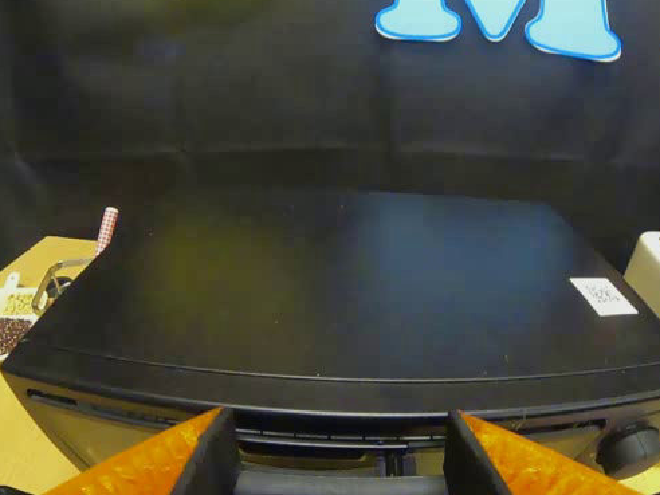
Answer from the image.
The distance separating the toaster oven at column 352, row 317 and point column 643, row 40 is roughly 645 millimeters.
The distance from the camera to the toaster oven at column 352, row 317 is 183 millimeters.
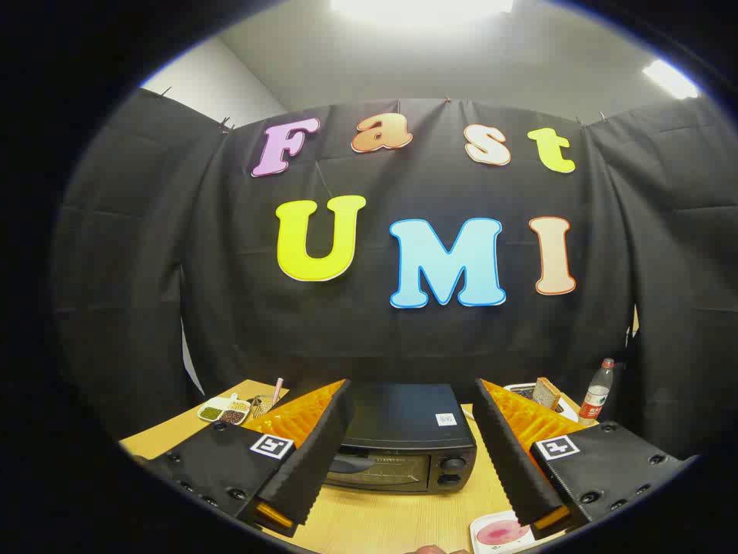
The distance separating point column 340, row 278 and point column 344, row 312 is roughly 118 millimeters.
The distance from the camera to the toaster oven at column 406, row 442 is 261 millimeters.
